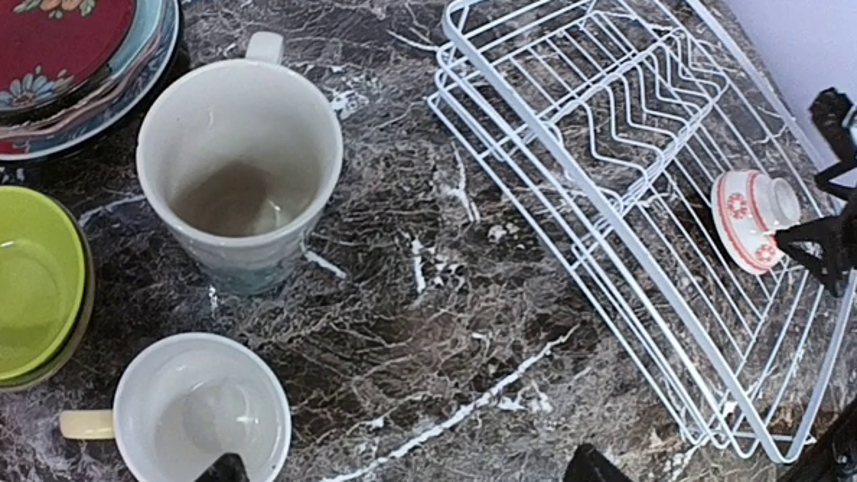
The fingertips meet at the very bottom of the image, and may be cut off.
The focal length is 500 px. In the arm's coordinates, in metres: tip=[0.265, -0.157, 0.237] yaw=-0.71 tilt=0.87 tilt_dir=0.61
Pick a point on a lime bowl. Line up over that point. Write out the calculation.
Lime bowl: at (16, 257)
Where the gripper would land: (310, 441)
Gap right in the picture ≈ -0.197 m
Gap up in the picture ≈ 0.091 m
Picture right, in the arm's axes = (cos(yaw), sin(yaw)) = (cos(-0.71), sin(-0.71)) = (0.758, -0.652)
Picture up, in the arm's axes = (-sin(yaw), cos(yaw)) = (0.652, 0.758)
Move = gap right × picture right + gap up × picture up = -0.197 × (0.758, -0.652) + 0.091 × (0.652, 0.758) = (-0.090, 0.197) m
New position = tip + move = (0.265, -0.157) + (-0.090, 0.197) = (0.175, 0.040) m
Length of the move = √((-0.090)² + 0.197²) = 0.217 m
Already lined up (within 0.02 m)? 0.217 ≥ 0.02, so no
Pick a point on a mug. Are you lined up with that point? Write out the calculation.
Mug: at (241, 140)
Where the gripper would land: (310, 441)
Gap right in the picture ≈ -0.053 m
Gap up in the picture ≈ 0.160 m
Picture right, in the arm's axes = (cos(yaw), sin(yaw)) = (cos(-0.71), sin(-0.71)) = (0.758, -0.652)
Picture up, in the arm's axes = (-sin(yaw), cos(yaw)) = (0.652, 0.758)
Move = gap right × picture right + gap up × picture up = -0.053 × (0.758, -0.652) + 0.160 × (0.652, 0.758) = (0.064, 0.156) m
New position = tip + move = (0.265, -0.157) + (0.064, 0.156) = (0.329, -0.001) m
Length of the move = √(0.064² + 0.156²) = 0.169 m
Lined up (within 0.02 m)? 0.169 ≥ 0.02, so no
